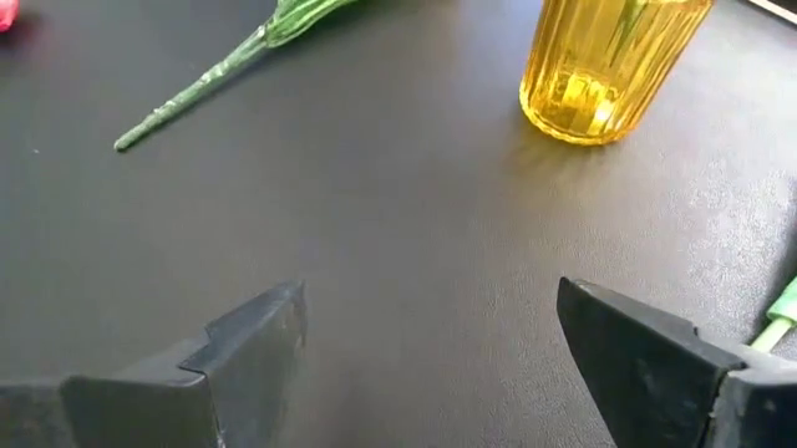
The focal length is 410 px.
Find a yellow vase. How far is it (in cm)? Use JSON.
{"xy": [610, 42], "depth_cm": 15.3}
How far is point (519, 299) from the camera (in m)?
0.158
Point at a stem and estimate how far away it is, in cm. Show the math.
Location: (253, 45)
Edge pixels: (120, 151), (264, 37)
Size in pixels = √((264 - 120)² + (151 - 37)²) = 184 px
Real size ≈ 10.0 cm
Depth = focal length · real size / size in pixels = 410 · 10.0 / 184 = 22.3 cm
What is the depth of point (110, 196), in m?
0.187
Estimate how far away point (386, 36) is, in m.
0.250
